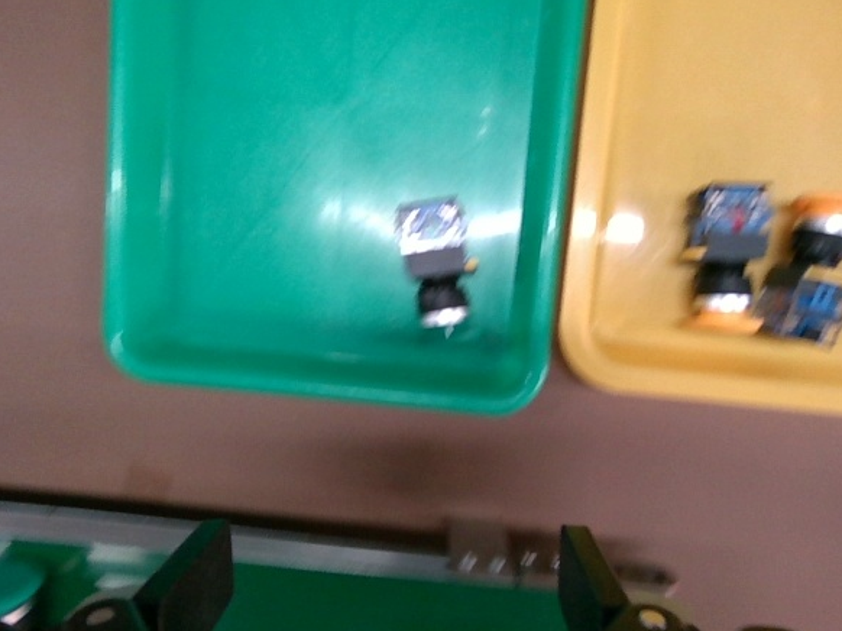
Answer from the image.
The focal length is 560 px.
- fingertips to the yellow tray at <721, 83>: 11.9 inches
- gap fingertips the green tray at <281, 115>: 10.1 inches
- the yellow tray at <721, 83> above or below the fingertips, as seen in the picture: above
